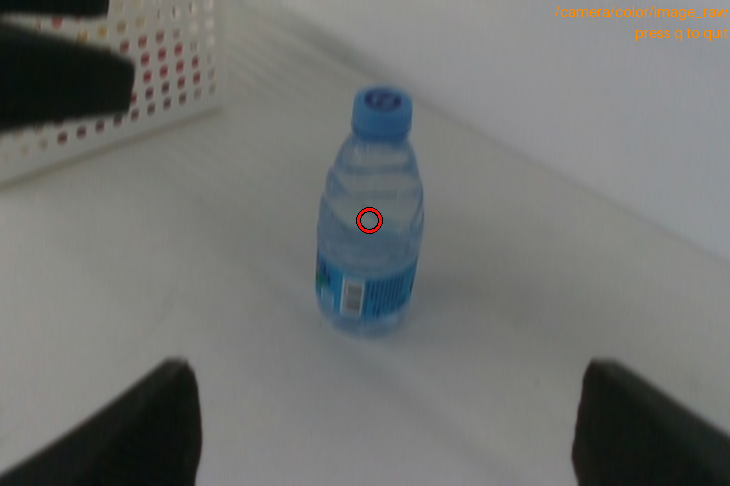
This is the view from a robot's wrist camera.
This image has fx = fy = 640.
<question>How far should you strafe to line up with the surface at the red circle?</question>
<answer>1 millimetre left</answer>
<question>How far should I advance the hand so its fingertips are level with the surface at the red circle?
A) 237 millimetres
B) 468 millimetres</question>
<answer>A</answer>
